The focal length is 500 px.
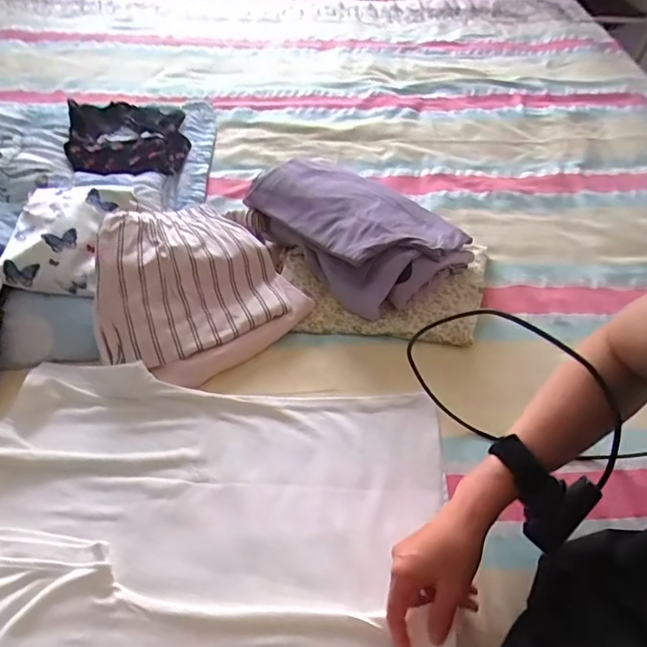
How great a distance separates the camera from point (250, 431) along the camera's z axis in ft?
1.883

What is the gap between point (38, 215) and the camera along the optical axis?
67.9 cm

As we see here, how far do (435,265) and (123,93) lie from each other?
0.801 meters

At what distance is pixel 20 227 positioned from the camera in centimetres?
67.2

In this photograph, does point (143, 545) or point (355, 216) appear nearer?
point (143, 545)

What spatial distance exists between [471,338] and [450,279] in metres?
0.093

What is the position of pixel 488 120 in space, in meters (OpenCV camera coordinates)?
(0.339, -0.412, 1.056)

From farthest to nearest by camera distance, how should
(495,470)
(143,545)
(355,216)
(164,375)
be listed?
(355,216)
(164,375)
(143,545)
(495,470)

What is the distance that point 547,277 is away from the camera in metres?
0.758

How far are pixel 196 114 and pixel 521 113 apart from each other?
2.159 ft

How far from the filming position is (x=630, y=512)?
0.529 metres

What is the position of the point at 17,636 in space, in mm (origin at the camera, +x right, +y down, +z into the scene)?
(-276, 282, 427)

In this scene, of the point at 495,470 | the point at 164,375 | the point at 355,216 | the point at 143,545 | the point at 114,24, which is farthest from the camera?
the point at 114,24

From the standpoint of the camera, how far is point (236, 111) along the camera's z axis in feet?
3.391

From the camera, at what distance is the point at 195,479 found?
0.535 metres

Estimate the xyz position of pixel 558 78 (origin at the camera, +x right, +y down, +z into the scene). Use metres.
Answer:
(0.545, -0.562, 1.200)

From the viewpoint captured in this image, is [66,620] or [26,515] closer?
[66,620]

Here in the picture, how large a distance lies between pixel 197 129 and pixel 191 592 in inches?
32.35

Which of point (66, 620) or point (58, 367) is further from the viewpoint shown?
point (58, 367)

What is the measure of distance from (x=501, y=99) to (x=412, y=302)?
27.19 inches

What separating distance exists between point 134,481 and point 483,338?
46.4cm

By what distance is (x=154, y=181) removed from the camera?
0.799m

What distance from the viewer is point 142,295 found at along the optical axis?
0.620 m
